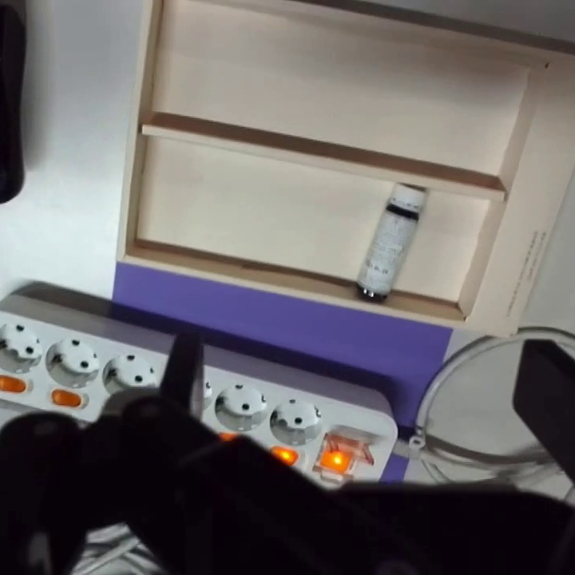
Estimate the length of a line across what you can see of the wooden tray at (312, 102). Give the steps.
True size ≈ 28.5 cm
Edges: (135, 110), (562, 196)
Size in the image = √((562 - 135)² + (196 - 110)²) = 436 px
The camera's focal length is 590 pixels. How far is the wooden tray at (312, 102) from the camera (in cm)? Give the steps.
Distance from the camera = focal length · true size / size in the image = 590 · 28.5 / 436 = 38.6 cm
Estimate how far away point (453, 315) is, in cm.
42.1
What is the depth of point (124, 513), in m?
0.117
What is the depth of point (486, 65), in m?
0.381
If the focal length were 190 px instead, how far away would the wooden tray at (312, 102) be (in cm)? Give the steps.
Distance from the camera = focal length · true size / size in the image = 190 · 28.5 / 436 = 12.4 cm
